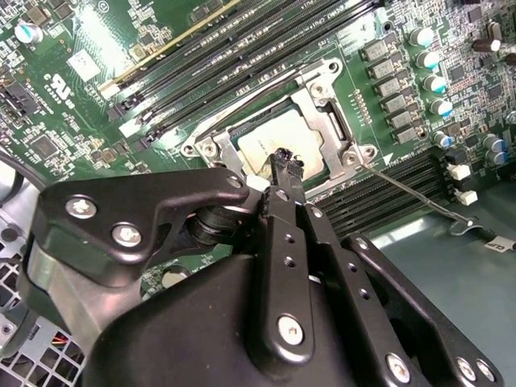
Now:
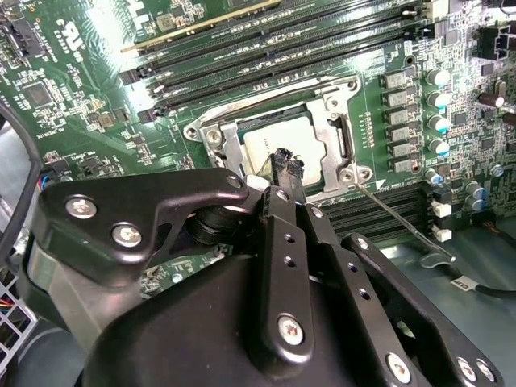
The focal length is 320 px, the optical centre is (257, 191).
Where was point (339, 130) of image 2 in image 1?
[331, 114]
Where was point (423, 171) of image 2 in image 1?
[431, 135]
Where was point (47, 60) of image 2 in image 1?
[45, 114]
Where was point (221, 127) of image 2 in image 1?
[214, 139]
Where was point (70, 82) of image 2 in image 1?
[69, 129]
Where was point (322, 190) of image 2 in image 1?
[329, 178]
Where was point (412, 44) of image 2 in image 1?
[385, 10]
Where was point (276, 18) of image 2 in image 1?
[241, 21]
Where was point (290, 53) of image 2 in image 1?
[263, 51]
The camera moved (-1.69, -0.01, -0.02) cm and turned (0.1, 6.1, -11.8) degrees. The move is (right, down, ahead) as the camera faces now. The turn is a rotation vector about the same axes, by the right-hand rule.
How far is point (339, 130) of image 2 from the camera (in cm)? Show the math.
Match in image 1: (331, 114)
Lens distortion: small
With the camera's turn undone = (331, 114) rotated by (-0.1, -6.1, 11.8) degrees = (310, 129)
Shift in x = 310 − 339 = -29 px
Pixels from centre = 310 − 257 = 53 px
Depth = (focal length × move right − pixels from centre × move ahead) ÷ shift = (320 × (-1.69) − 53 × (-0.02)) ÷ (-29) = (-540.8 − (-1.06)) ÷ (-29) = -539.74 ÷ (-29) = 18.6 cm
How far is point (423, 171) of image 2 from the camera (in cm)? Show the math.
Match in image 1: (431, 135)
Lens distortion: small
With the camera's turn undone = (431, 135) rotated by (-0.1, -6.1, 11.8) degrees = (396, 170)
Shift in x = 396 − 423 = -27 px
Pixels from centre = 396 − 257 = 139 px
Depth = (focal length × move right − pixels from centre × move ahead) ÷ shift = (320 × (-1.69) − 139 × (-0.02)) ÷ (-27) = (-540.8 − (-2.78)) ÷ (-27) = -538.02 ÷ (-27) = 19.9 cm
